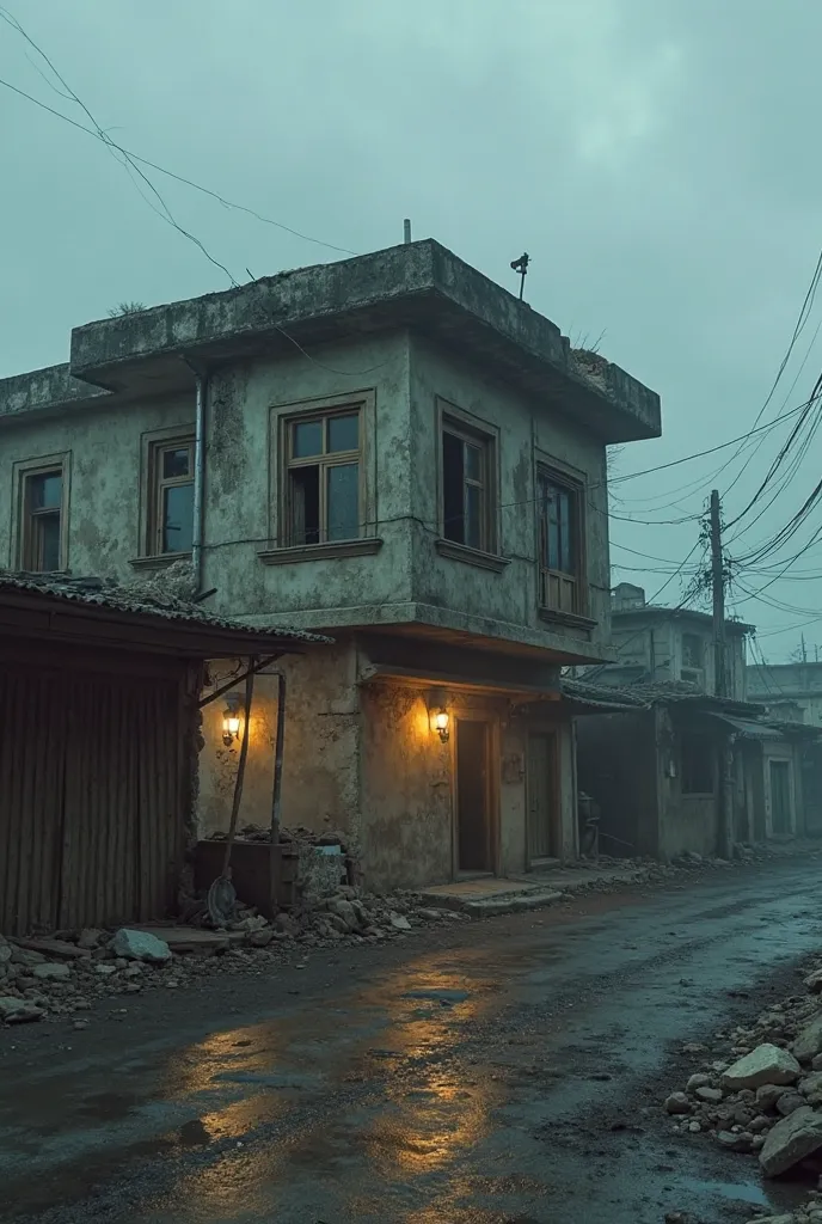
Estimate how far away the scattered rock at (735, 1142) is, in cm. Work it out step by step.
Edges: (716, 1140), (754, 1143)
Actual span ≈ 17.8 cm
Apparent span = √((754 − 716)² + (1143 − 1140)²) = 38 px
Focal length ≈ 1150 px
Depth = focal length × actual span ÷ apparent span = 1150 × 17.8 ÷ 38 = 538.7 cm
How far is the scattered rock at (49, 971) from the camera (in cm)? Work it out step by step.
Edges: (32, 971), (70, 971)
Actual span ≈ 31.7 cm
Apparent span = 70 − 32 = 38 px
Depth = focal length × actual span ÷ apparent span = 1150 × 31.7 ÷ 38 = 959.3 cm
